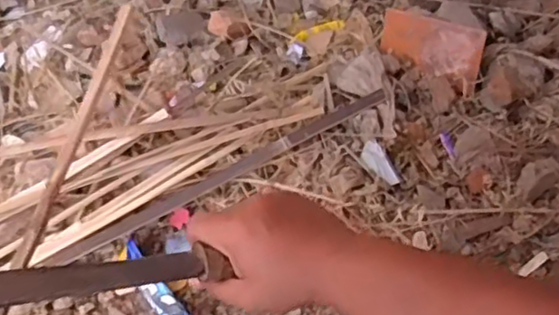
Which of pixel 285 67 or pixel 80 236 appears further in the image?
pixel 285 67

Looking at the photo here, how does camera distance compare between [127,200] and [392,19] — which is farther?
[392,19]

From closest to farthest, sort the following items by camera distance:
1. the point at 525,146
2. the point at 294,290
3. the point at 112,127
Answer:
the point at 294,290
the point at 525,146
the point at 112,127

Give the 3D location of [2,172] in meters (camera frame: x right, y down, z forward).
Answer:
(-0.459, 0.022, 1.088)

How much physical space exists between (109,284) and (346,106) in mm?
679

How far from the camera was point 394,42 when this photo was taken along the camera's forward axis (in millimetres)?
1149

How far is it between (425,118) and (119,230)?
56.0cm

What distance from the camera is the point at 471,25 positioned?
1070 mm

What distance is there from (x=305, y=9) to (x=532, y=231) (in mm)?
666

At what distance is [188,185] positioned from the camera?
1.05 metres

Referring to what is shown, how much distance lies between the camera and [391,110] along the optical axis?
1036mm

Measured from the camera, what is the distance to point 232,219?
470mm

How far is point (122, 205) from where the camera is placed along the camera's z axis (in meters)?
1.04

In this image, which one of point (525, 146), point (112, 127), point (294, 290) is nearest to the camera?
point (294, 290)

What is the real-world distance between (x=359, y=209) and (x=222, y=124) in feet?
0.95

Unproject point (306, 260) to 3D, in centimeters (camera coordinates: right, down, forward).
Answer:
(2.1, 7.4, 44.7)

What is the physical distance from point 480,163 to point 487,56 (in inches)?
8.79

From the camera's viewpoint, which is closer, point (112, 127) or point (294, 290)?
point (294, 290)

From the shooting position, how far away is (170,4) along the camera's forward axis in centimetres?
131.9

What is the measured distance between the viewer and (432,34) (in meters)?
1.12

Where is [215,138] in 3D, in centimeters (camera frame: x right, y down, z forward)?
(-10.7, -3.5, 107.3)

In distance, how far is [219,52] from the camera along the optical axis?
1.20 metres

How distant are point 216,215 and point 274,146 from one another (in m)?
0.57
